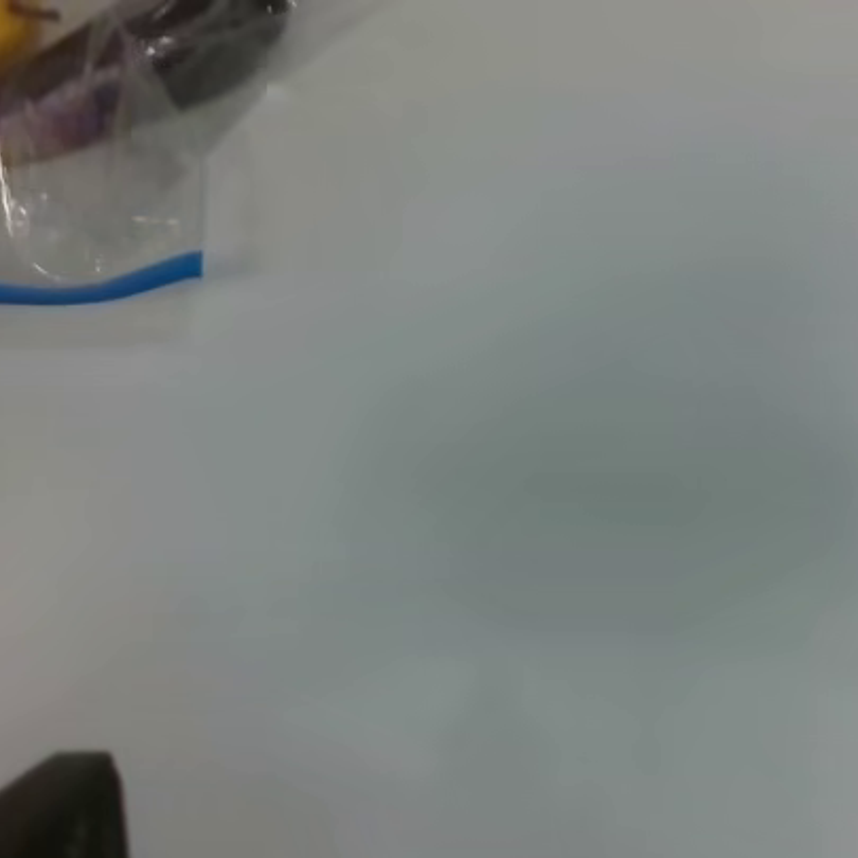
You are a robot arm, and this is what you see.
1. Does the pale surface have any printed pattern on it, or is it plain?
It looks plain, with only soft, blurry shading.
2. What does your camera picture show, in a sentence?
It shows a largely bare whitish-grey surface, with a clear plastic bag and some dark purple and yellow items partly visible in the top left corner.
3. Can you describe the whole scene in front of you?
I'm looking at a mostly empty, pale surface with a soft, darker shaded area on it. In the top left corner there is part of a clear plastic bag with a blue strip along its edge, along with a dark purple, elongated item and a bit of something yellow. A dark shape, probably part of my gripper, shows in the bottom left corner.
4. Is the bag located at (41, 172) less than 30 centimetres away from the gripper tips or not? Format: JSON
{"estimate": false}
